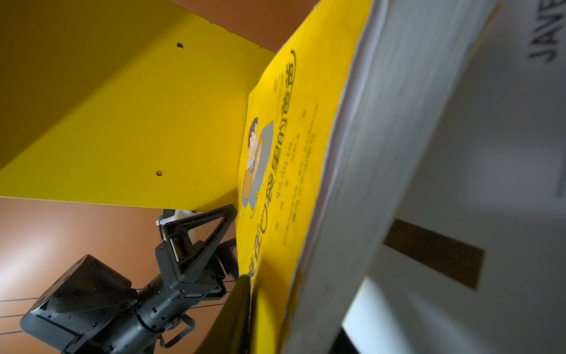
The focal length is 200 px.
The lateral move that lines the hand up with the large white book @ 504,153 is 0.07 m right.
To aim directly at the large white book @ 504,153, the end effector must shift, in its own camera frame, up.
